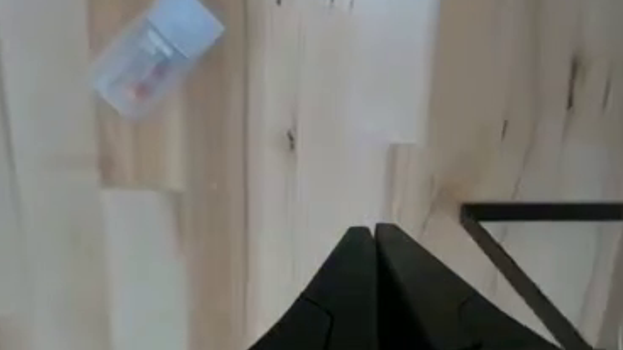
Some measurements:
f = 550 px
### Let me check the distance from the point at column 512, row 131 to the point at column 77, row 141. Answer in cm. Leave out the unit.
23.6

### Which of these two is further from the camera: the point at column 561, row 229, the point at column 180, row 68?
point at column 561, row 229

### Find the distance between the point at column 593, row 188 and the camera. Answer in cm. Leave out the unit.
32.2

